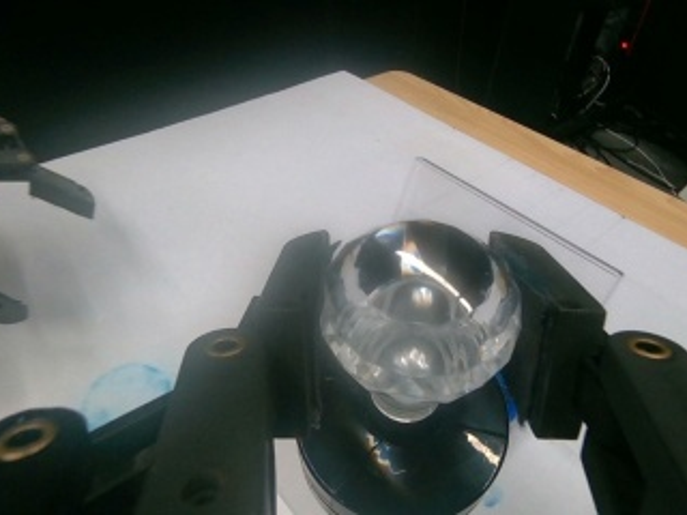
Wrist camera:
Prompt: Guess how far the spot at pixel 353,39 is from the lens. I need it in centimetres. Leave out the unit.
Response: 145.2

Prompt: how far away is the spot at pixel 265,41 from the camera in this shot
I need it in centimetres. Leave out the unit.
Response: 124.0

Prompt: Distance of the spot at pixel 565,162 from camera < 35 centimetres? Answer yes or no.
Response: No.

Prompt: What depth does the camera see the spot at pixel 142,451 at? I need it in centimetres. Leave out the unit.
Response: 6.7

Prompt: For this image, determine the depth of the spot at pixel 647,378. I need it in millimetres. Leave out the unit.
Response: 61

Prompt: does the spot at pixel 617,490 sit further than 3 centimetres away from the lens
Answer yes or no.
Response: Yes.

